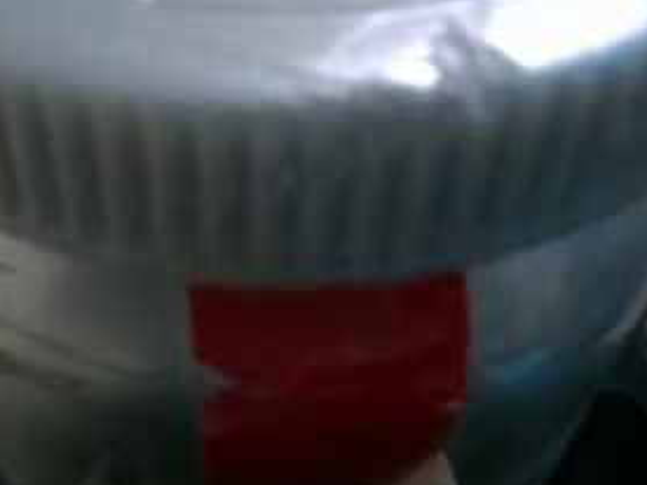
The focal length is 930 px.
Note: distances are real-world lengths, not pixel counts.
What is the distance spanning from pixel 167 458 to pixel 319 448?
0.034 feet

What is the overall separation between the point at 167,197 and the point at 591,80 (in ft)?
0.07

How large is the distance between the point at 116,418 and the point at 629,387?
4.4 centimetres

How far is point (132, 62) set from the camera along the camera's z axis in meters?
0.04

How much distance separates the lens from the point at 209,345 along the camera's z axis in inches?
2.21

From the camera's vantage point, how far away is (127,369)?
0.191 feet

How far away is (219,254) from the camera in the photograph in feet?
0.17

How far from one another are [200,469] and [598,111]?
0.115 feet

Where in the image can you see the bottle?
(322, 352)

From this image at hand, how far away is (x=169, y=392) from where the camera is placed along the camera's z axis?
0.194 ft

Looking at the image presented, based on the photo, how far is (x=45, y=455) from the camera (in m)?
0.07

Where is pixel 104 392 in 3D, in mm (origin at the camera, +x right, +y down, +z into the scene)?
(-14, 10, 60)

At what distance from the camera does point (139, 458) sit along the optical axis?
6.5cm

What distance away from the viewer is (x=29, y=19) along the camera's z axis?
0.146 ft

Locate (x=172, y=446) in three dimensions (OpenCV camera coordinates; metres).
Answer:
(-0.010, 0.014, 0.063)
